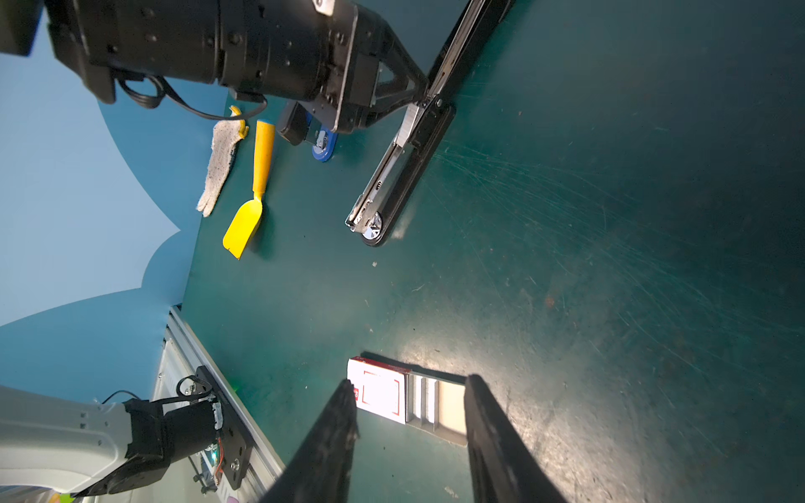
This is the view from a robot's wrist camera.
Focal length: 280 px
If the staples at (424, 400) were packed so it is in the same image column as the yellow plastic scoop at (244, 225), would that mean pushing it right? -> no
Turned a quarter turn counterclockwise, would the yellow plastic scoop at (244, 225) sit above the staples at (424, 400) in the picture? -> no
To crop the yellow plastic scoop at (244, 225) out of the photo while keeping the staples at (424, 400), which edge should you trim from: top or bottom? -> top
